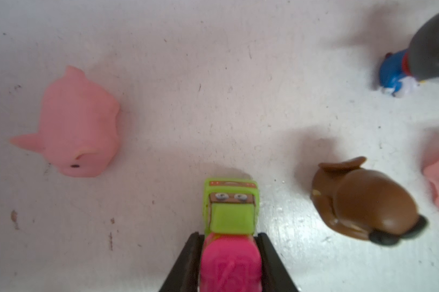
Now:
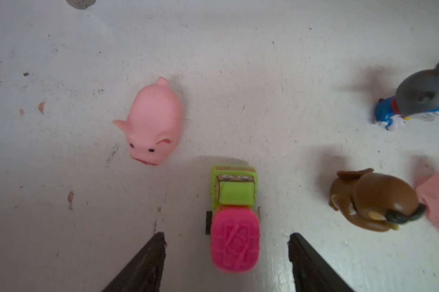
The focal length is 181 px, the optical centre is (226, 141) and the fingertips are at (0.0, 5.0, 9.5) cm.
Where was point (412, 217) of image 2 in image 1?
[408, 235]
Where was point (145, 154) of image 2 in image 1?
[70, 169]
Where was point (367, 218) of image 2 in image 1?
[350, 228]
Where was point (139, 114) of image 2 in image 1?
[48, 124]
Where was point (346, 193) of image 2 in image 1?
[327, 194]
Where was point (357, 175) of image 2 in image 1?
[344, 169]
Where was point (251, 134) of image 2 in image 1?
[211, 122]
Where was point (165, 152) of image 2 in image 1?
[100, 162]
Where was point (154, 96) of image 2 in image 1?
[63, 96]
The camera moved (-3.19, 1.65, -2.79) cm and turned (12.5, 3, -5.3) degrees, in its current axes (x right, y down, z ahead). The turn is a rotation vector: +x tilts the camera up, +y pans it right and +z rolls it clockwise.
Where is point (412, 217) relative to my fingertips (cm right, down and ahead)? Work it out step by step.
Match in image 1: (408, 235)
Lens distortion: small
With the camera's turn undone = (408, 235) rotated by (-12.5, -3, 5.3) degrees = (405, 305)
Shift in y = 305 - 217 = 88 px
Pixels from centre = 305 - 141 = 164 px
Depth = (focal length · move down - pixels from centre · move ahead) / shift = (181 · 1.65 - 164 · (-2.79)) / 88 = (298.65 - (-457.56)) / 88 = 756.21 / 88 = 8.6 cm
Right of the camera ≈ 8.9 cm
Down from the camera ≈ 3.4 cm
Offset = (right, down, depth) - fingertips = (8.9, 3.4, 8.6) - (0.0, 5.0, 9.5) = (8.9, -1.6, -0.9) cm
Between the fingers? no
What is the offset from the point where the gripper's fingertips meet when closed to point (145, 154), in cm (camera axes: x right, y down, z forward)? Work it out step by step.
Match in image 1: (70, 169)
Lens distortion: small
With the camera's turn undone = (70, 169) rotated by (-12.5, -3, 5.3) degrees = (40, 197)
Shift in x = 40 - 145 = -105 px
Pixels from centre = 40 - 226 = -186 px
Depth = (focal length · move right - pixels from centre · move ahead) / shift = (181 · (-3.19) - (-186) · (-2.79)) / (-105) = (-577.39 - 518.94) / (-105) = -1096.33 / (-105) = 10.4 cm
Right of the camera = (x - centre x) · depth / focal length = (145 - 226) · 10.4 / 181 = -4.7 cm
Down from the camera = (y - centre y) · depth / focal length = (154 - 141) · 10.4 / 181 = 0.7 cm
Offset = (right, down, depth) - fingertips = (-4.7, 0.7, 10.4) - (0.0, 5.0, 9.5) = (-4.7, -4.3, 0.9) cm
Between the fingers? no
